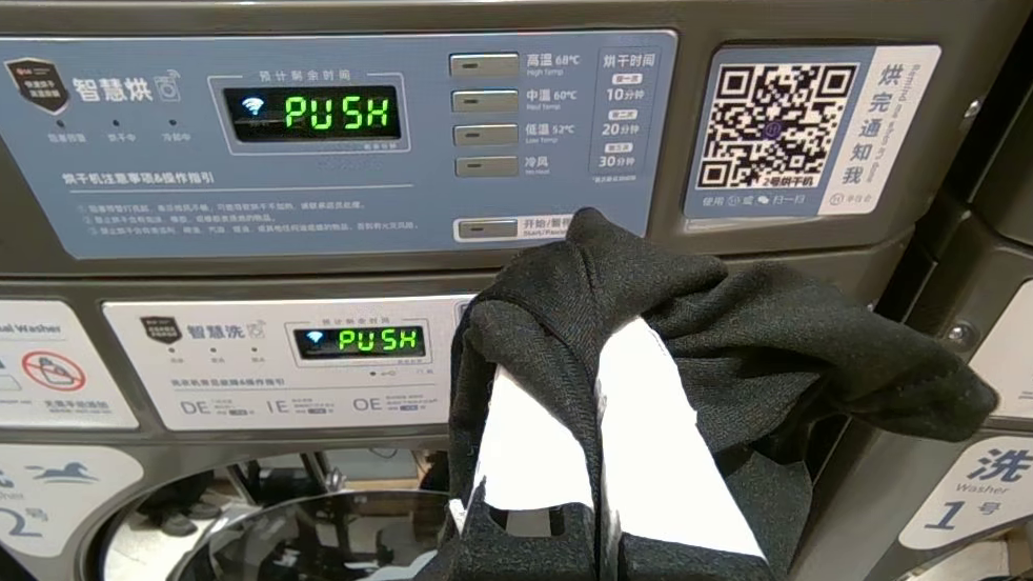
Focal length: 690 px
Q: What is the real-world size of the dryer control panel seen at (307,137) at its longest, in cm? No need to be exact. Don't use digits.
A: Twenty-seven centimetres
Q: how far apart the dryer control panel seen at (307,137) and the washer door seen at (307,578)
(in cm) No need to be exact. Don't use digits.
A: Forty-three centimetres
